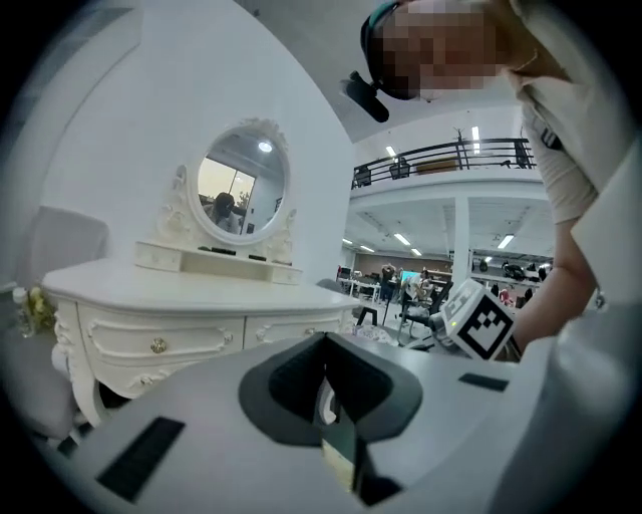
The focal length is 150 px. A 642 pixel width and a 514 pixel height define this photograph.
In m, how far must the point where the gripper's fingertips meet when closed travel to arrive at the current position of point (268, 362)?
0.06

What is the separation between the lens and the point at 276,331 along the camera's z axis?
38.9 centimetres

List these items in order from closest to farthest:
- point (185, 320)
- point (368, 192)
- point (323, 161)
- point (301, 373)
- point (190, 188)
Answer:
point (301, 373) < point (185, 320) < point (190, 188) < point (323, 161) < point (368, 192)

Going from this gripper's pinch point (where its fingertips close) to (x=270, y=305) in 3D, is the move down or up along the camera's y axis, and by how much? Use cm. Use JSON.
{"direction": "down", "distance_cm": 7.4}

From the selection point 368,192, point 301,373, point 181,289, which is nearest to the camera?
point 301,373

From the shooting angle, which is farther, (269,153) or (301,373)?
(269,153)

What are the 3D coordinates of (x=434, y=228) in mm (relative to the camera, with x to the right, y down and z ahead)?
(3154, -765, 3557)

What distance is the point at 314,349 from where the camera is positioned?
94mm

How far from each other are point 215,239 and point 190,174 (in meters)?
0.30

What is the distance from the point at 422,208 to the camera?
2658 millimetres

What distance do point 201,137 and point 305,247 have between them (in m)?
0.80

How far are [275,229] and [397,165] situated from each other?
3.42 meters

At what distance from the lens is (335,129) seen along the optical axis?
104.2 centimetres

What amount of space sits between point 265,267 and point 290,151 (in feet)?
2.24

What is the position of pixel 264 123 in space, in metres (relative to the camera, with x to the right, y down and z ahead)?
(-0.297, -0.704, 0.627)

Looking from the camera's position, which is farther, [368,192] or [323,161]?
[368,192]

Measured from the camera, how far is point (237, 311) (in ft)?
1.01

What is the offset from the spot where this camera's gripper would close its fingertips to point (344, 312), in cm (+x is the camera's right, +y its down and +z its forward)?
(9.0, 17.5, 47.4)

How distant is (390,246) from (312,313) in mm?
5846

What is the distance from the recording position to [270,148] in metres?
0.72

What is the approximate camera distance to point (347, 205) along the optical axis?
121.7cm

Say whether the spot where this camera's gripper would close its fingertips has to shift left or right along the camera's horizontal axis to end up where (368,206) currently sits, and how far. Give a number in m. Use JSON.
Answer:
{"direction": "right", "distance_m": 1.059}

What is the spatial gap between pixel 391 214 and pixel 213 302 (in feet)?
12.91

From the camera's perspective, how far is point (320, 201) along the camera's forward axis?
38.68 inches

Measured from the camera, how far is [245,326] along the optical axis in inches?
13.25

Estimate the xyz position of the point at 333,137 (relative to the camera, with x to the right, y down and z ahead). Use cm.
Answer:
(10.7, -95.8, 103.1)

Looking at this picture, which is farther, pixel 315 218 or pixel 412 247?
pixel 412 247
